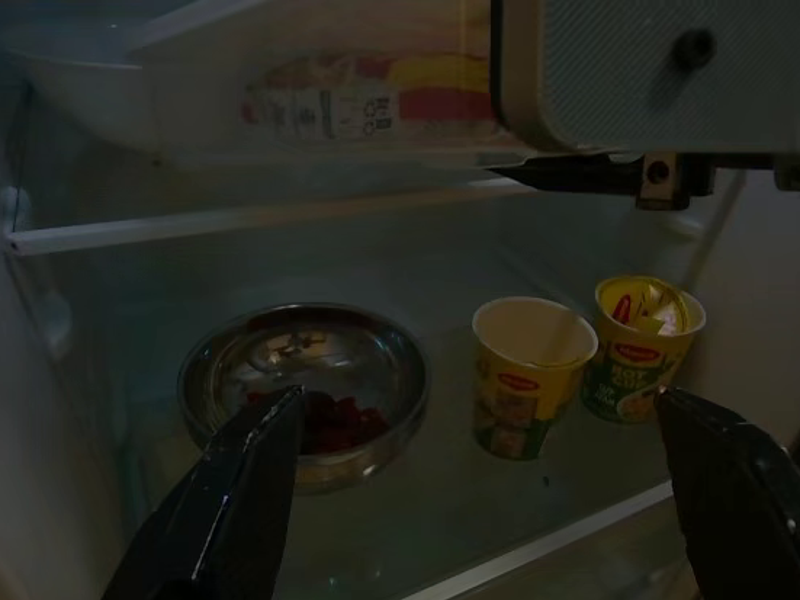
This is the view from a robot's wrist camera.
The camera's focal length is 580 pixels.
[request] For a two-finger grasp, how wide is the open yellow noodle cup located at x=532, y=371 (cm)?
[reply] 7.1 cm
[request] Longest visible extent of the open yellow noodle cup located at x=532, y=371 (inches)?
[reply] 4.7 in
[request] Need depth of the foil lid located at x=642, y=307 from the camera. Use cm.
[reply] 46.1 cm
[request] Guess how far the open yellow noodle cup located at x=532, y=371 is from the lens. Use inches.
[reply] 14.7 in
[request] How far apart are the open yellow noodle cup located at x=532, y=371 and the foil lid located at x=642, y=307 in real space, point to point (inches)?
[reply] 5.6 in
